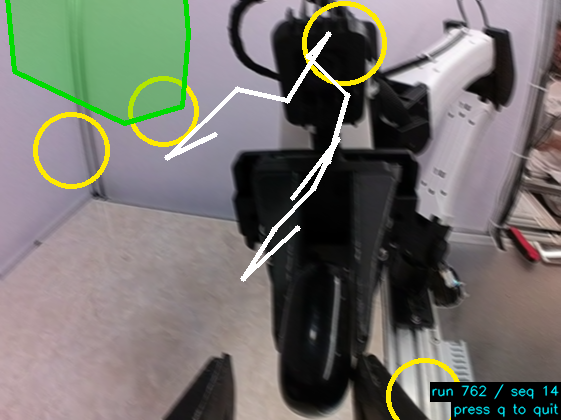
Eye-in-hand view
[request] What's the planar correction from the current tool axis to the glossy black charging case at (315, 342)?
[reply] right 6 mm and up 15 mm
